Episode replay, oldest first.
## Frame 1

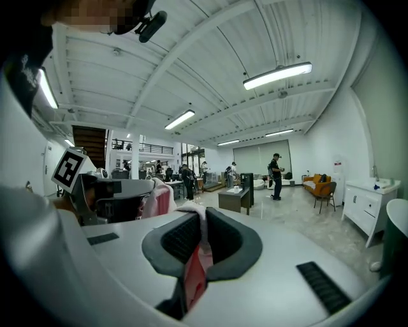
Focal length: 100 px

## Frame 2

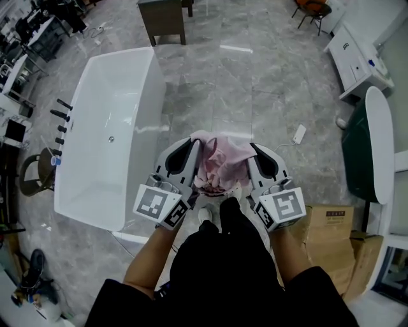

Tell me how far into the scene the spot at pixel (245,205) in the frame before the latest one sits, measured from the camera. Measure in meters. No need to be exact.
2.3 meters
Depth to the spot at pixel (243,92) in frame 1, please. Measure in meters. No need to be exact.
1.9 meters
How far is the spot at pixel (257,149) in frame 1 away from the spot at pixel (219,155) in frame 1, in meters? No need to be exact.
2.1 meters
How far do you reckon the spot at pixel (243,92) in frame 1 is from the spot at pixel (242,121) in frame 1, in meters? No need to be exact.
1.5 meters
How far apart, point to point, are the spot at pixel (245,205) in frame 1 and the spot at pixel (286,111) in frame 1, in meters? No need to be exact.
3.2 meters
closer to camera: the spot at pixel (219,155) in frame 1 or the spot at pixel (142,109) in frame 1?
The spot at pixel (142,109) in frame 1
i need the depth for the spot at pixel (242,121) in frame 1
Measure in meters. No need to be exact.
3.3 meters
